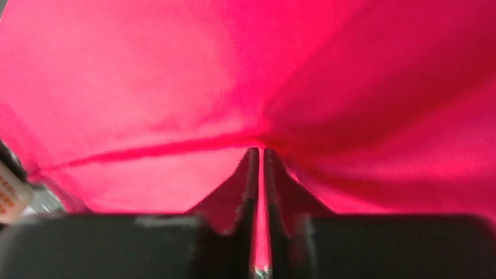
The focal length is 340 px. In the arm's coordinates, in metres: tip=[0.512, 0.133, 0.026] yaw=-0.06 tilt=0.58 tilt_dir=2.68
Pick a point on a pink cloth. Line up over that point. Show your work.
Pink cloth: at (356, 39)
Spot straight below the gripper: (269, 145)
Error right in the picture ≈ 0.031 m
Error up in the picture ≈ 0.059 m
Picture right, in the arm's axes = (cos(yaw), sin(yaw)) = (cos(-0.06), sin(-0.06)) = (0.998, -0.060)
Picture up, in the arm's axes = (-sin(yaw), cos(yaw)) = (0.060, 0.998)
Move = error right × picture right + error up × picture up = 0.031 × (0.998, -0.060) + 0.059 × (0.060, 0.998) = (0.034, 0.057) m
Target = tip + move = (0.512, 0.133) + (0.034, 0.057) = (0.546, 0.190) m
Length of the move = √(0.034² + 0.057²) = 0.066 m
Lined up before moving (within 0.02 m)? 0.066 ≥ 0.02, so no
